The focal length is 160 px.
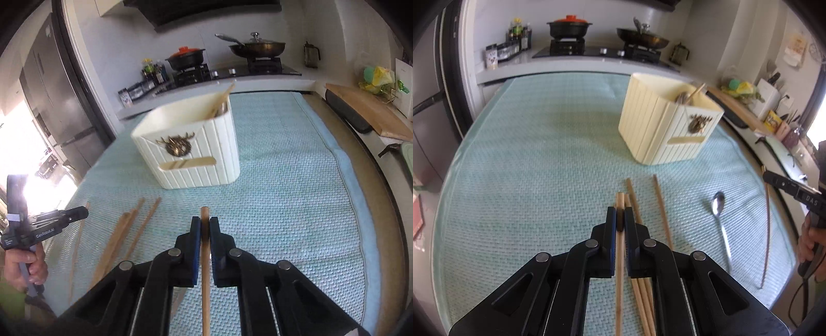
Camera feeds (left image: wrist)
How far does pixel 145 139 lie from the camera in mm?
221

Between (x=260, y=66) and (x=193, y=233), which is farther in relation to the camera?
(x=260, y=66)

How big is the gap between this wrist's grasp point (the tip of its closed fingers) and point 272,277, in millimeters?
77

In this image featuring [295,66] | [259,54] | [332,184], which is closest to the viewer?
[332,184]

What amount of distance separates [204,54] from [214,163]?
43.78 inches

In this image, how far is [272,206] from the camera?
0.738 ft

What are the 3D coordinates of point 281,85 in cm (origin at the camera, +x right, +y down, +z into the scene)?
(31.3, -37.7, 50.5)

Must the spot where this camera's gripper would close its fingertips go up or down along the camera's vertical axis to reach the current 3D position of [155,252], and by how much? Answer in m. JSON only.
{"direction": "down", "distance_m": 0.076}

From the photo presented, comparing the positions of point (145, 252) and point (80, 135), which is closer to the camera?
point (145, 252)

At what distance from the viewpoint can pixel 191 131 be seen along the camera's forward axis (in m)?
0.203

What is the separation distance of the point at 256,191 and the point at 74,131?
51.51 inches

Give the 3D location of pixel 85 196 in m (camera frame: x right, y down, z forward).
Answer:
(-0.358, 0.051, 0.383)

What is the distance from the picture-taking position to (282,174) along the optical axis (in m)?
0.259

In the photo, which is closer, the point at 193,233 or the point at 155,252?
the point at 193,233

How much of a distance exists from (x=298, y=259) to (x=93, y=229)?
395 millimetres

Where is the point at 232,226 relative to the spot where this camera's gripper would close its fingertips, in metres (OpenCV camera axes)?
(0.039, 0.032, 0.092)

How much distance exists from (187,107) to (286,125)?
0.256 metres

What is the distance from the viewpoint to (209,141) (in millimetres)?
213

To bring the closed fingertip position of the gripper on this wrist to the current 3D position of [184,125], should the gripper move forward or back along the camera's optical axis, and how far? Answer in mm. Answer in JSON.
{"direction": "forward", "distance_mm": 69}

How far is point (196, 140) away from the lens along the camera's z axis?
214 millimetres

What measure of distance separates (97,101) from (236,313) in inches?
39.26

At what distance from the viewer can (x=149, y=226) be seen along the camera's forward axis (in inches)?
10.05

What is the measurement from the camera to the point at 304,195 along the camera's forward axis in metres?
0.219

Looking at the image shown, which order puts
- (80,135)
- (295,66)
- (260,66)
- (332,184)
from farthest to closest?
1. (80,135)
2. (295,66)
3. (260,66)
4. (332,184)

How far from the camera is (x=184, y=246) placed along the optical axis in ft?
0.280

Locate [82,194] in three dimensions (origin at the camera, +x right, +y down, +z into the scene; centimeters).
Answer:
(-38.7, 4.9, 39.6)

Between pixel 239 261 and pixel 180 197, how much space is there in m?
0.223
